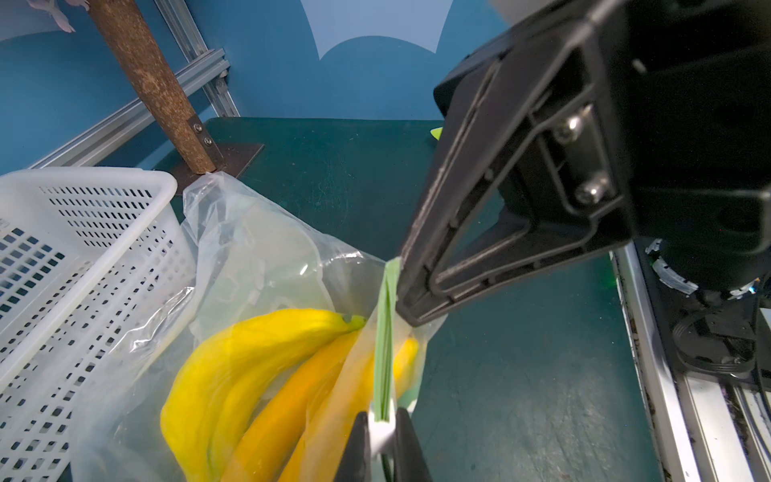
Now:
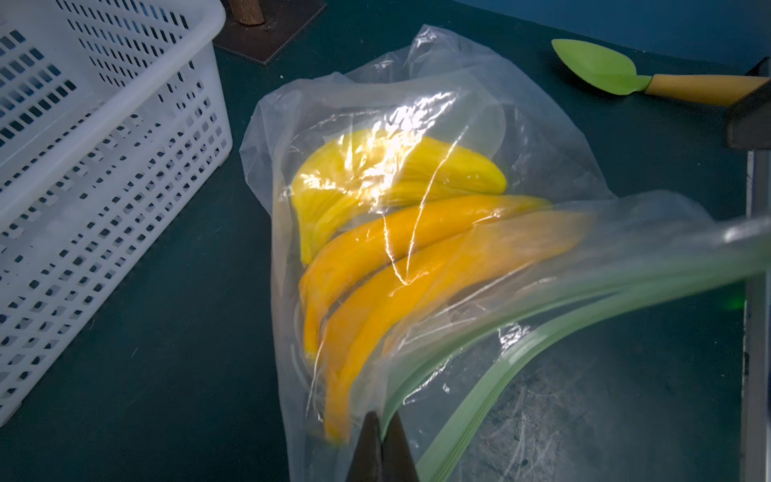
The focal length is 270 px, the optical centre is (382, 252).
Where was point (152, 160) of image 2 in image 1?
[128, 298]
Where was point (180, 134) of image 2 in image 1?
[151, 270]
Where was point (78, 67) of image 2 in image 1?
[67, 240]
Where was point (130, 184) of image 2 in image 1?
[111, 322]
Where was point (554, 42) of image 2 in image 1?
[432, 131]
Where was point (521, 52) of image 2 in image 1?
[413, 142]
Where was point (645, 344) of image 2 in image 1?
[548, 334]
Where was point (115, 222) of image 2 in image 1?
[97, 356]
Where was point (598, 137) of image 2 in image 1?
hidden
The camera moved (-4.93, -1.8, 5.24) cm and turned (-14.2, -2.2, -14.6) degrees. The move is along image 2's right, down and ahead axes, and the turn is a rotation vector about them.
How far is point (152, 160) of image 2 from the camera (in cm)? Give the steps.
Same point in image 1: (128, 298)
Lens distortion: small
Corrected for the turn = (128, 298) rotated by (14.2, 2.2, 14.6) degrees = (148, 168)
Parallax in y = 168 − 160 = 8 px, too small to triangulate
Estimated depth ≈ 19.4 cm
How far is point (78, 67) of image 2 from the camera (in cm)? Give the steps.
Same point in image 1: (67, 240)
Lens distortion: small, but non-square pixels can throw off triangulation
Estimated depth ≈ 28.6 cm
